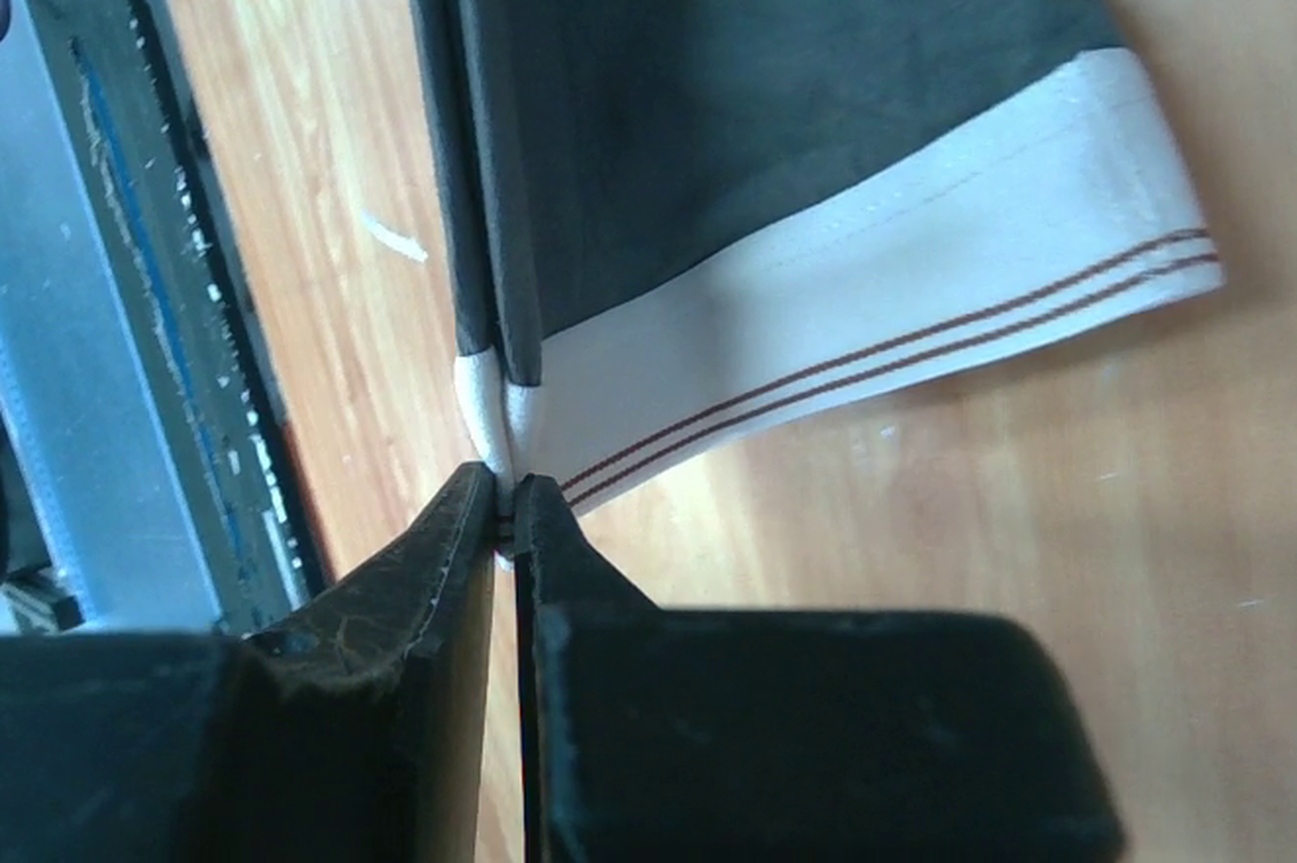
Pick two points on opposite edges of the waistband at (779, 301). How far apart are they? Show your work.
Real size ≈ 10.5 cm
Edges: (506, 398), (1181, 160)
Apparent size = √((1181 - 506)² + (398 - 160)²) = 716 px
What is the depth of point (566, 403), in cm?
17.1
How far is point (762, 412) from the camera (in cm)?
16.5
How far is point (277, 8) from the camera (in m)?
0.279
